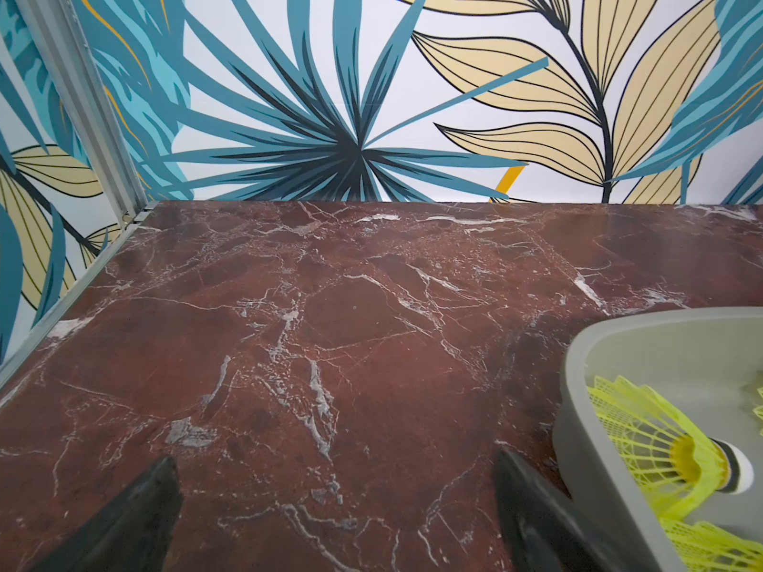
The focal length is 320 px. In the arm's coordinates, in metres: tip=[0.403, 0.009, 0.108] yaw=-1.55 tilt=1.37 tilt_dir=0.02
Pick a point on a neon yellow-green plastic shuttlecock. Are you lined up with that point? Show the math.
Neon yellow-green plastic shuttlecock: at (675, 461)
Spot straight below the gripper: (329, 561)
Error right in the image ≈ 0.164 m
Error up in the image ≈ 0.028 m
Image right, in the arm's axes = (cos(yaw), sin(yaw)) = (cos(-1.55), sin(-1.55)) = (0.021, -1.000)
Image up, in the arm's axes = (-sin(yaw), cos(yaw)) = (1.000, 0.021)
Move = error right * image right + error up * image up = 0.164 * (0.021, -1.000) + 0.028 * (1.000, 0.021) = (0.031, -0.163) m
New position = tip + move = (0.403, 0.009) + (0.031, -0.163) = (0.434, -0.154) m
Distance to move = sqrt(0.031^2 + (-0.163)^2) = 0.166 m
Lined up (within 0.02 m)? 0.166 >= 0.02, so no
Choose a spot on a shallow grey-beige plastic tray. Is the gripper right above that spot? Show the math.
Shallow grey-beige plastic tray: at (706, 354)
Spot straight below the gripper: (329, 561)
Error right in the image ≈ 0.230 m
Error up in the image ≈ 0.086 m
Image right, in the arm's axes = (cos(yaw), sin(yaw)) = (cos(-1.55), sin(-1.55)) = (0.021, -1.000)
Image up, in the arm's axes = (-sin(yaw), cos(yaw)) = (1.000, 0.021)
Move = error right * image right + error up * image up = 0.230 * (0.021, -1.000) + 0.086 * (1.000, 0.021) = (0.091, -0.228) m
New position = tip + move = (0.403, 0.009) + (0.091, -0.228) = (0.494, -0.219) m
Distance to move = sqrt(0.091^2 + (-0.228)^2) = 0.245 m
Lined up (within 0.02 m)? 0.245 >= 0.02, so no
